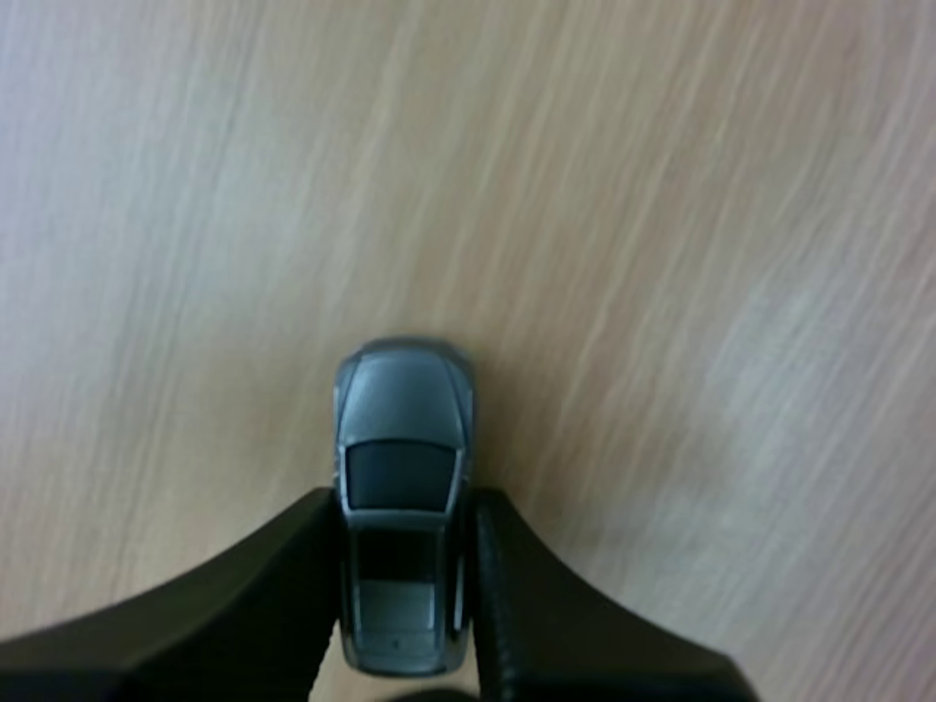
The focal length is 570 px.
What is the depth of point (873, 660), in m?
0.111
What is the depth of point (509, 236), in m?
0.103
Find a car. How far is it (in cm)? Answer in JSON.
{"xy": [404, 388], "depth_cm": 9.6}
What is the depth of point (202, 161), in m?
0.106
